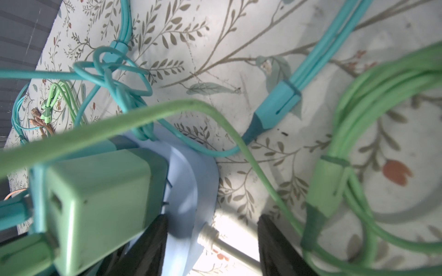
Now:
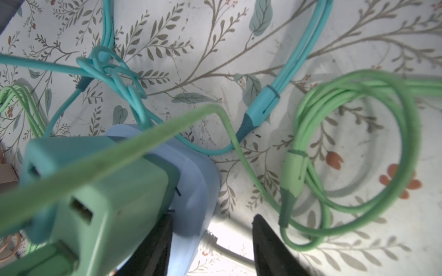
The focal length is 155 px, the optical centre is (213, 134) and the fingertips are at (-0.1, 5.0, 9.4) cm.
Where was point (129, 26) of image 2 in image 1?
[145, 13]
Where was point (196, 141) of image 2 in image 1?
[212, 137]
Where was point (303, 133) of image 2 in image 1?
[345, 134]
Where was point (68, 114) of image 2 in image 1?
[98, 107]
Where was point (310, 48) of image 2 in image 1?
[362, 13]
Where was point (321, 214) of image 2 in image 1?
[363, 244]
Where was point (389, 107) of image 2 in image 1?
out of view
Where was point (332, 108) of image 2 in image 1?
[397, 99]
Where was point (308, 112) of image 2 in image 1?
[356, 106]
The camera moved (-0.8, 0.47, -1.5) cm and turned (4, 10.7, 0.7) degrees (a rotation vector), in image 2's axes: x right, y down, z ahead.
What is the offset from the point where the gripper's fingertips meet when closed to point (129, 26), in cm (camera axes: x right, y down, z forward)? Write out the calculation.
In image 1: (145, 13)
Lens distortion: small
Without the rotation = (145, 13) rotated by (-4, -10.7, -0.7) degrees = (110, 19)
Disparity in x = 110 − 129 = -19 px
Pixels from centre = 110 − 213 = -103 px
Depth = (focal length × move right − pixels from centre × move ahead) ÷ disparity = (155 × (-0.8) − (-103) × (-1.5)) ÷ (-19) = (-124 − 154.5) ÷ (-19) = -278.5 ÷ (-19) = 14.7 cm
Right of the camera ≈ -8.0 cm
Down from the camera ≈ -9.6 cm
Offset = (right, down, depth) − fingertips = (-8.0, -9.6, 14.7) − (-0.1, 5.0, 9.4) = (-7.9, -14.6, 5.3) cm
Would closing now pinch that exact spot? no
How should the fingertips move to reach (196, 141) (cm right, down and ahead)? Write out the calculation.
In image 1: (212, 137)
Lens distortion: small
Without the rotation = (212, 137) rotated by (-4, -10.7, -0.7) degrees = (183, 148)
Disparity in x = 183 − 196 = -13 px
Pixels from centre = 183 − 213 = -30 px
Depth = (focal length × move right − pixels from centre × move ahead) ÷ disparity = (155 × (-0.8) − (-30) × (-1.5)) ÷ (-13) = (-124 − 45) ÷ (-13) = -169 ÷ (-13) = 13.0 cm
Right of the camera = (x − centre x) × depth ÷ focal length = (196 − 213) × 13.0 ÷ 155 = -1.4 cm
Down from the camera = (y − centre y) × depth ÷ focal length = (141 − 134) × 13.0 ÷ 155 = 0.6 cm
Offset = (right, down, depth) − fingertips = (-1.4, 0.6, 13.0) − (-0.1, 5.0, 9.4) = (-1.3, -4.4, 3.6) cm
Would closing now pinch that exact spot? no
